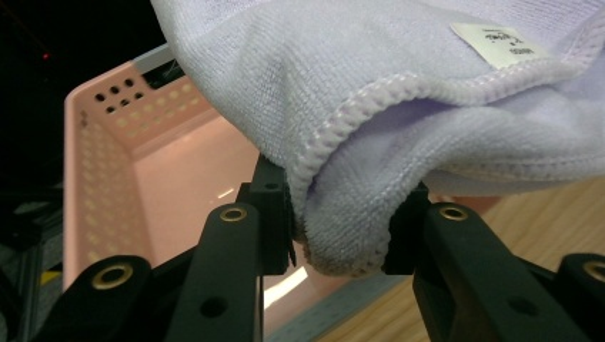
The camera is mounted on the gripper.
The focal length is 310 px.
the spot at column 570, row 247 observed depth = 0.19 m
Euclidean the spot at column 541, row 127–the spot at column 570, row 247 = 0.17 m
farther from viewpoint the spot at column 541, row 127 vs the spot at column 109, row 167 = the spot at column 109, row 167
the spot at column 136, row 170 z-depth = 0.32 m
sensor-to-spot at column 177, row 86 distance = 0.32 m
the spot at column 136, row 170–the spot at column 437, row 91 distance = 0.32 m
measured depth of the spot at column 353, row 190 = 0.08 m
